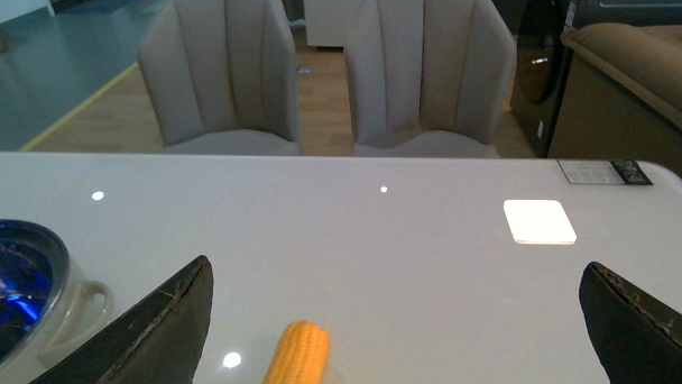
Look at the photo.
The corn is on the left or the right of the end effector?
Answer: Left
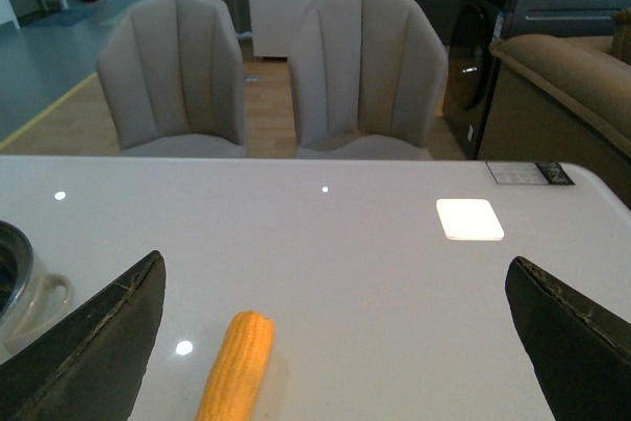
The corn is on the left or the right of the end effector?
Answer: Left
